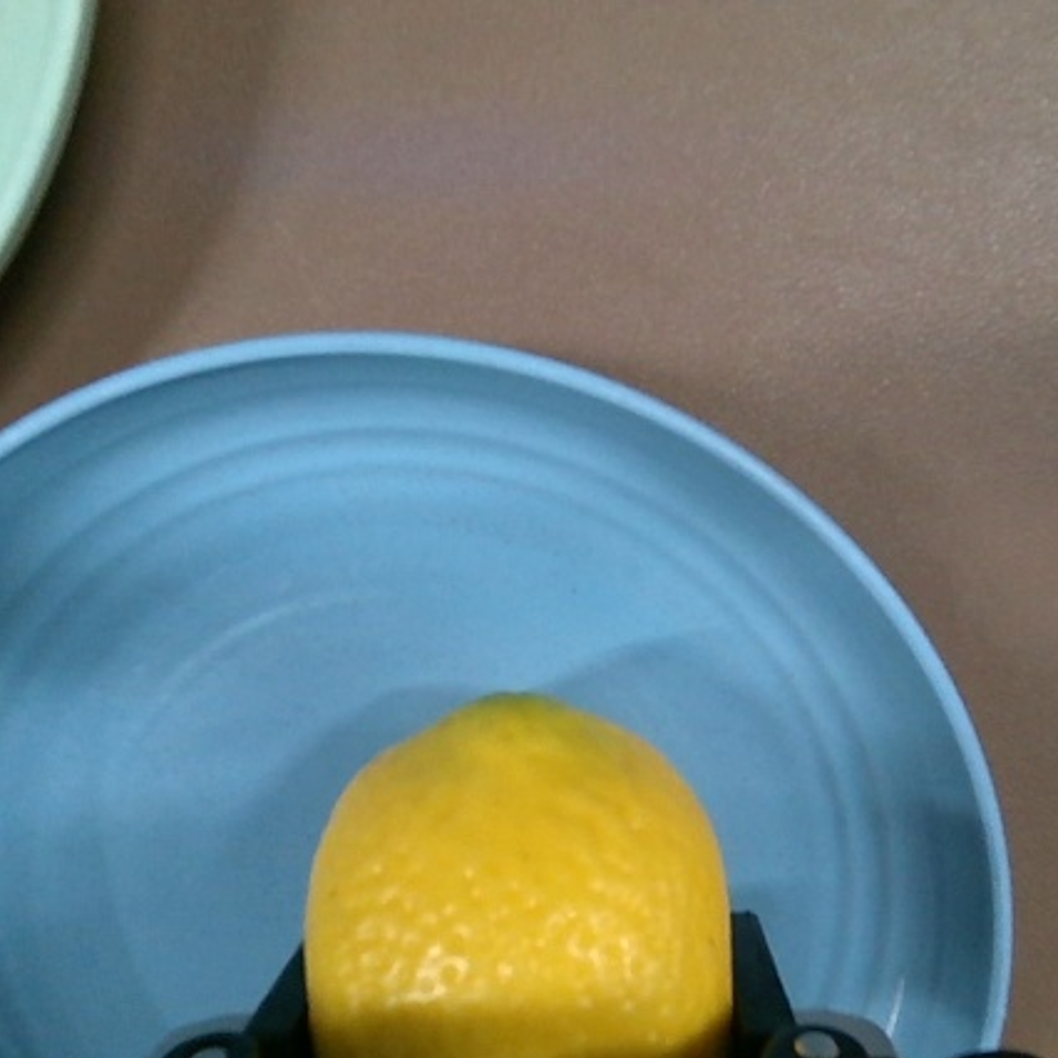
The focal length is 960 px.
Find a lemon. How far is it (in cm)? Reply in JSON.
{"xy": [515, 917], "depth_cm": 10.7}
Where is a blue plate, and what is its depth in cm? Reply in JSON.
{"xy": [103, 681], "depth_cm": 15.3}
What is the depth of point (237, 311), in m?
0.15
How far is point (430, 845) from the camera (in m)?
0.11
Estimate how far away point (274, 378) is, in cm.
13.4
